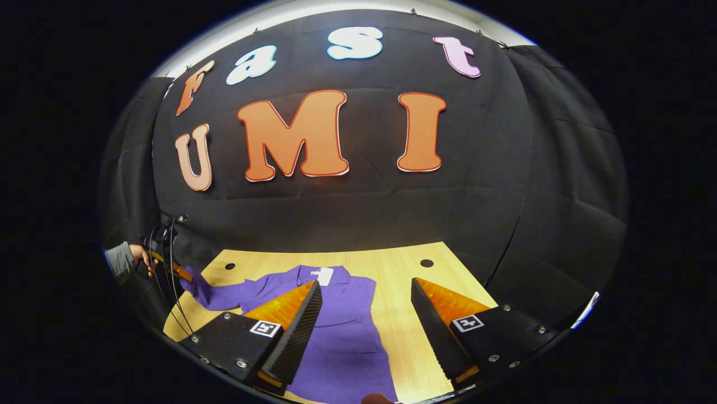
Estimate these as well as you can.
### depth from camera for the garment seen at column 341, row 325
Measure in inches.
Around 14.5 in.

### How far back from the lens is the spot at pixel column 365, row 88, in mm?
Maybe 407 mm.

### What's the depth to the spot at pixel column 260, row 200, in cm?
Its depth is about 57.8 cm.

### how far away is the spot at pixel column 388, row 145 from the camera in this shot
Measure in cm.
Approximately 50.5 cm.

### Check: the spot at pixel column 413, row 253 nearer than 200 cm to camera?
Yes

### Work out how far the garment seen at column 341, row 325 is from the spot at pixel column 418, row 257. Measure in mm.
Looks like 453 mm.

